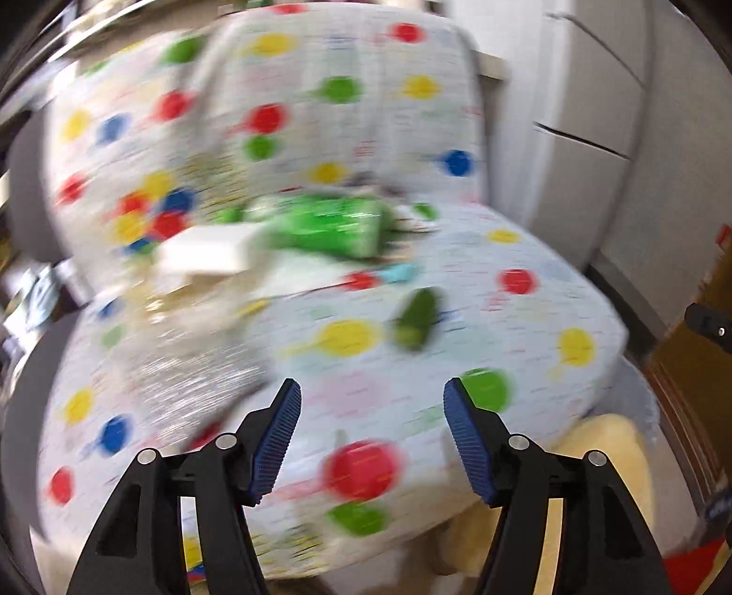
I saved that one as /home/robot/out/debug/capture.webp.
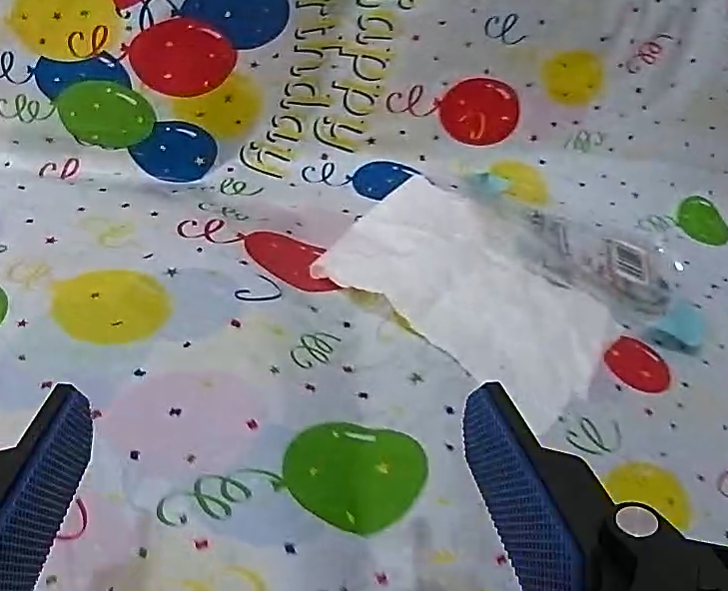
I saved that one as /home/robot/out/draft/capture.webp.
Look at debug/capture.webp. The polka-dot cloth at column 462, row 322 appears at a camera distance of two hundred fifty-two millimetres.
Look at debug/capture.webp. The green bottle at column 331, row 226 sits two hundred ninety-three millimetres from the camera.
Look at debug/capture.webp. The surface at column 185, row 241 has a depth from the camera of two hundred forty-six millimetres.
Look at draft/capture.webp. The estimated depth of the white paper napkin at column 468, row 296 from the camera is two hundred sixty-three millimetres.
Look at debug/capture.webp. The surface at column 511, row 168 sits five hundred thirty-nine millimetres from the camera.
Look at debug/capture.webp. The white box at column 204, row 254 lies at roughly two hundred thirty-eight millimetres from the camera.
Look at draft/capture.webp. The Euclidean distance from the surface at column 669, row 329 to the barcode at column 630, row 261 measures fifty-six millimetres.
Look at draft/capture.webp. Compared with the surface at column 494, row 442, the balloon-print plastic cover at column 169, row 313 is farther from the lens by one hundred twenty-five millimetres.
